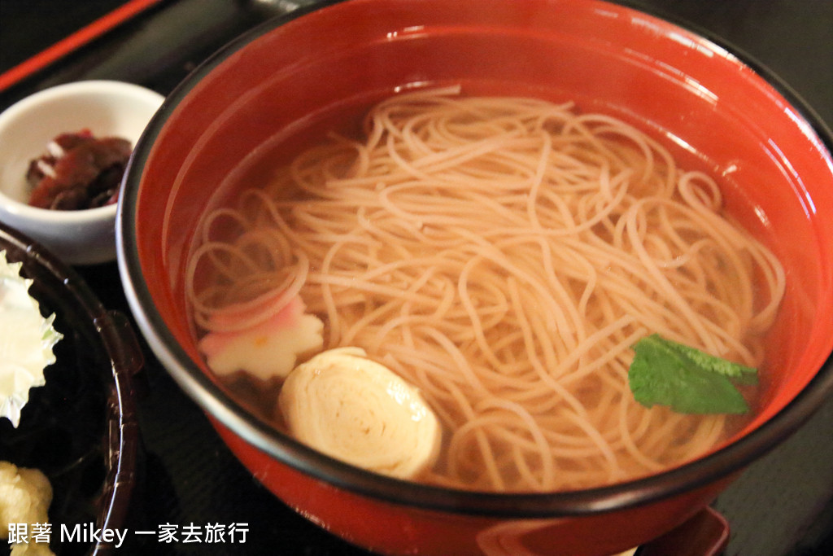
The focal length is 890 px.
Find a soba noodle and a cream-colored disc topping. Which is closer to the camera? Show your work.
Soba noodle: at (505, 278), depth ≈ 23.2 cm
Cream-colored disc topping: at (359, 414), depth ≈ 19.7 cm
Depths: 19.7 < 23.2
Closer to the camera: cream-colored disc topping
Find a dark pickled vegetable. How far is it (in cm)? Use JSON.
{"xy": [78, 172], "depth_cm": 25.8}
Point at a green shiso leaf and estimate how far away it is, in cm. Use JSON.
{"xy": [686, 378], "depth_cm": 20.9}
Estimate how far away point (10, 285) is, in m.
0.224
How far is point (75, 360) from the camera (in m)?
0.229
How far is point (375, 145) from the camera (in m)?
0.264
